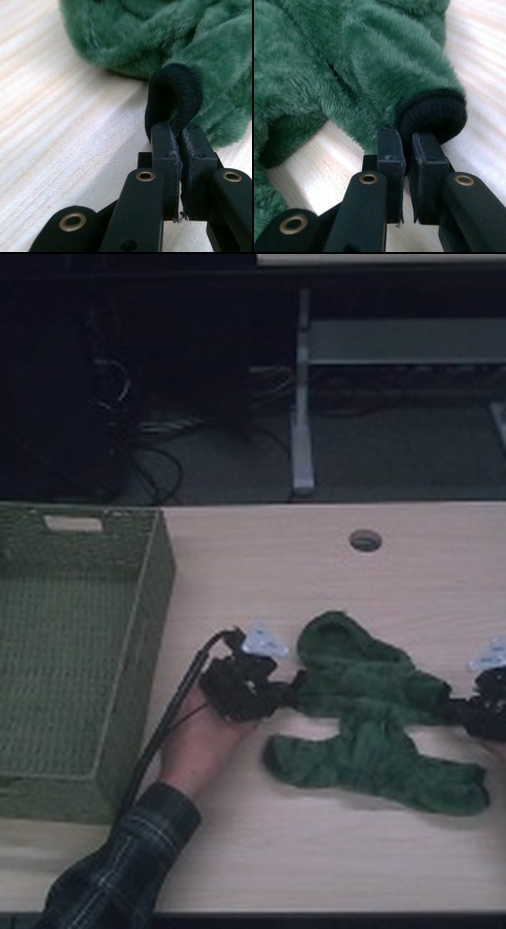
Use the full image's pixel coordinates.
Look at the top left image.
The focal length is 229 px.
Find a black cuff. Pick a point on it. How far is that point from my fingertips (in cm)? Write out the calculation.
Where the fingertips would meet: at (173, 141), depth ≈ 11.4 cm
Black cuff: at (173, 94), depth ≈ 9.4 cm
Forward = object depth − fingertip depth = 9.4 − 11.4 = -2.0 cm
Right of the fingertips ≈ -0.2 cm
Down from the fingertips ≈ -2.0 cm
Total distance = √(forward² + right² + down²) = √((-2.0)² + (-0.2)² + (-2.0)²) = 2.8 cm
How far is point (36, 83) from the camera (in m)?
0.137
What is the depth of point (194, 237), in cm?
10.8
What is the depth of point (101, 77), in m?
0.142
